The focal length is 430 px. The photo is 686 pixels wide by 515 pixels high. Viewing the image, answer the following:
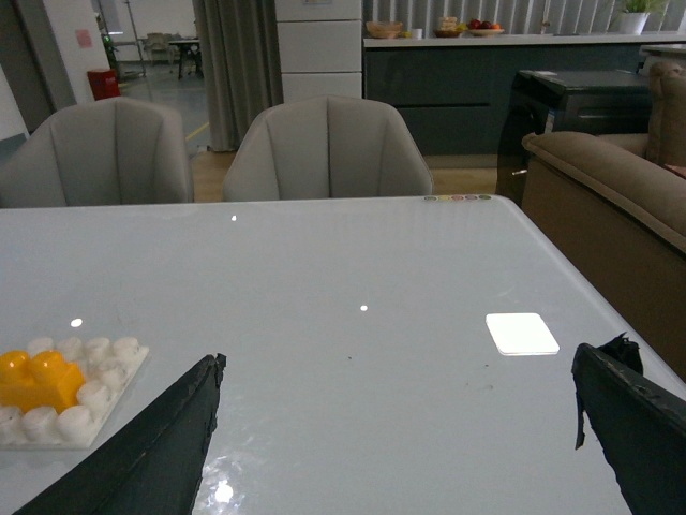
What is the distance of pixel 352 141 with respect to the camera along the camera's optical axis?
97.4cm

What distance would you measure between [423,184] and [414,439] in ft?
2.165

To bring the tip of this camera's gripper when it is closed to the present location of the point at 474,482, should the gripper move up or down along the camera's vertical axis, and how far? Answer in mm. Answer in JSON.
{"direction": "down", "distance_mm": 161}

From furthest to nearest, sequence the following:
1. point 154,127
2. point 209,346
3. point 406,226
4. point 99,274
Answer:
point 154,127
point 406,226
point 99,274
point 209,346

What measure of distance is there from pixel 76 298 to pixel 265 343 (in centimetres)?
30.1

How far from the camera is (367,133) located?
38.24 inches

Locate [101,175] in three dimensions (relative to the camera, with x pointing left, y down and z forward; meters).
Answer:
(0.567, -0.204, 0.992)

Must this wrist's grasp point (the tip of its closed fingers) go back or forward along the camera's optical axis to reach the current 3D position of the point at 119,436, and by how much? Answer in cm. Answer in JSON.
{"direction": "back", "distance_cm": 2.8}

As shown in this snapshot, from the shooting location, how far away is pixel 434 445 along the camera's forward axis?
38.5cm

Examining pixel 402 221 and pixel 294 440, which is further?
pixel 402 221

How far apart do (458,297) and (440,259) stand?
111mm

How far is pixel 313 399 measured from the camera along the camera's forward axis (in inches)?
17.06

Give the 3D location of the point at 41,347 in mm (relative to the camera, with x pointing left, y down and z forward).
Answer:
(328, 91, 458)

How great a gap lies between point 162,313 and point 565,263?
603mm

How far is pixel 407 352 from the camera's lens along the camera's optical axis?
0.493m

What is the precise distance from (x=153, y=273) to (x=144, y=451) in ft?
2.119

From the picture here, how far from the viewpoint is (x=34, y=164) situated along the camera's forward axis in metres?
0.973

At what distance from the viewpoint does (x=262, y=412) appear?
1.373 ft

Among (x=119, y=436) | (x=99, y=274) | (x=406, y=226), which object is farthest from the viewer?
(x=406, y=226)

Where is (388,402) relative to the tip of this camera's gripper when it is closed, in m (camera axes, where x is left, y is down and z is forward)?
(-0.037, 0.118, 0.328)

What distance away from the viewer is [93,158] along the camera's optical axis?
0.986 m

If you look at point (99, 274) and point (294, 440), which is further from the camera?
point (99, 274)

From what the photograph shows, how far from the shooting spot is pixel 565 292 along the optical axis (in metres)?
0.595

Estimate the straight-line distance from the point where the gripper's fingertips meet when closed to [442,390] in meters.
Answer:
0.370

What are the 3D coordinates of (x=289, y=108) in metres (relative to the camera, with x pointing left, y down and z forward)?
(0.124, -0.355, 0.984)

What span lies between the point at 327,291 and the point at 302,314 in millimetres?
64

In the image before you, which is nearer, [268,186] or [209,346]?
[209,346]
